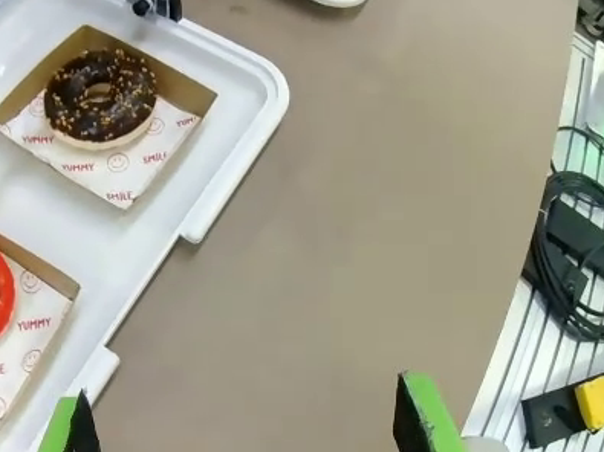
Operator: What's the camera depth reading for the point at (565, 306)? A rough figure will do.
Robot: 63 cm
Operator: Which one is deeper in the image, the point at (595, 197) or the point at (187, 257)?
Robot: The point at (595, 197)
Operator: Range to the point at (581, 74)? A rough figure will do.
Robot: 85 cm
Operator: Can you tell me whether the point at (298, 226) or the point at (49, 361) is closer to the camera?
Robot: The point at (49, 361)
Operator: From the viewpoint of this shot, is the point at (89, 327) under 20 cm away? Reply YES or NO.
Robot: NO
Operator: What distance is there between the point at (565, 306) and the point at (187, 257)? A rough figure will do.
Robot: 47 cm
Operator: How far apart are the point at (49, 361) and the point at (298, 226) in real space, point to point? A rough figure will do.
Robot: 22 cm
